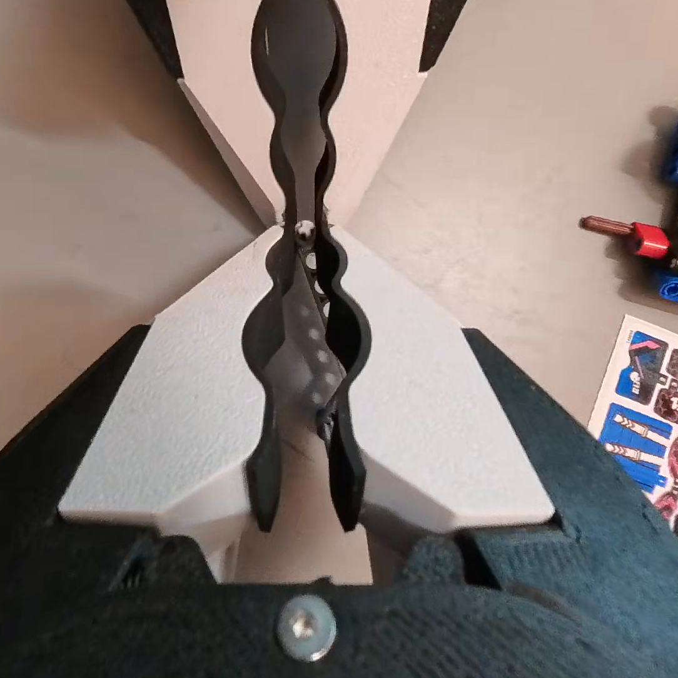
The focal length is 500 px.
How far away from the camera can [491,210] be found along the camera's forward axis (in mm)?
181

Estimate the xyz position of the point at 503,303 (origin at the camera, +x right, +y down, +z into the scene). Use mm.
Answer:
(58, -15, 184)

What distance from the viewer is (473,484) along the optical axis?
72 millimetres

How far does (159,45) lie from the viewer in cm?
11.1

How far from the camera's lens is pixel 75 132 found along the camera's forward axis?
0.16 metres

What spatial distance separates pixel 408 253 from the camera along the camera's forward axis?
17.8cm

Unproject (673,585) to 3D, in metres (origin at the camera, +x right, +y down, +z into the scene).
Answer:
(0.037, 0.027, 0.064)

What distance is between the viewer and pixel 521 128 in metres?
0.18

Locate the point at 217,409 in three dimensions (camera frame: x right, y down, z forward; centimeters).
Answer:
(-1.9, 1.0, 7.8)

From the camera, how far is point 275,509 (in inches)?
6.91

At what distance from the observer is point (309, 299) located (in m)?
0.17

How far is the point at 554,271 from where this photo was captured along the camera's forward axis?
0.19 m
